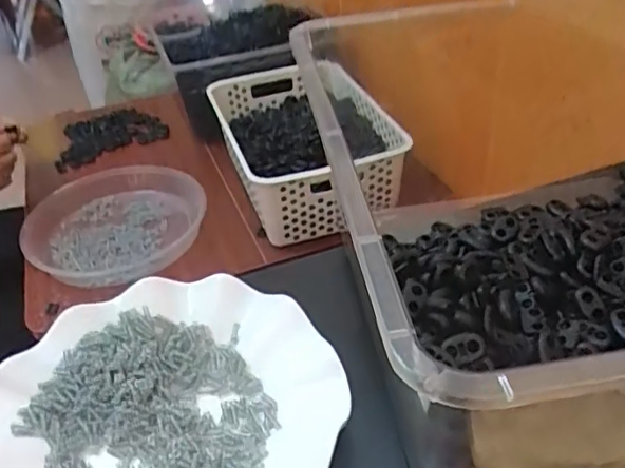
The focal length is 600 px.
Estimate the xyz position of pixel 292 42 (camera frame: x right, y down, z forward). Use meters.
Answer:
(-0.012, -0.119, 0.374)

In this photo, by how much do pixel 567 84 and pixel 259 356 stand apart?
0.435m

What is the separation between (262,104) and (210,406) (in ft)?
2.404

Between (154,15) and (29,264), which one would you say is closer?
(29,264)

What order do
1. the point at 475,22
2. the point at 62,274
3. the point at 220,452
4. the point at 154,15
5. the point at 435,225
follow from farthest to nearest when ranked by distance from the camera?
1. the point at 154,15
2. the point at 475,22
3. the point at 62,274
4. the point at 435,225
5. the point at 220,452

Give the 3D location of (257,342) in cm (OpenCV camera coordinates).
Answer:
(-3.2, 6.3, 35.0)

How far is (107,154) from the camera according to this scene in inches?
40.86

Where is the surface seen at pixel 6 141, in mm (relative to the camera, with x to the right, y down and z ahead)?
(-439, -133, 862)

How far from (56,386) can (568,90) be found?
0.526 metres

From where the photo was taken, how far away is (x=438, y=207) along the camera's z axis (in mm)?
458

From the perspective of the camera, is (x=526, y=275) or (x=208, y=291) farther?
(x=208, y=291)

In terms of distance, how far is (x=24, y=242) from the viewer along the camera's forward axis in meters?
0.768

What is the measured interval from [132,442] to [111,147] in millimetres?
834

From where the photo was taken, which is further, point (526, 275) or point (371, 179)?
point (371, 179)

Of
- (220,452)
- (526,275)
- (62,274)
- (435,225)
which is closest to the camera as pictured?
(220,452)

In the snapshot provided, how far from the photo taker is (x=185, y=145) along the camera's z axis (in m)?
1.052

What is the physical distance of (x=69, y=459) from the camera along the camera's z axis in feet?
0.987

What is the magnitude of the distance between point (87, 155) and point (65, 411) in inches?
33.25

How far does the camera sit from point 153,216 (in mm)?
843

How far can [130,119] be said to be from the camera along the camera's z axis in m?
1.117

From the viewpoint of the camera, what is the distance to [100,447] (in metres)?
0.308

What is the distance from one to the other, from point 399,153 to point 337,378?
46.8 centimetres

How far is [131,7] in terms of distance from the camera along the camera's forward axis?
1534mm
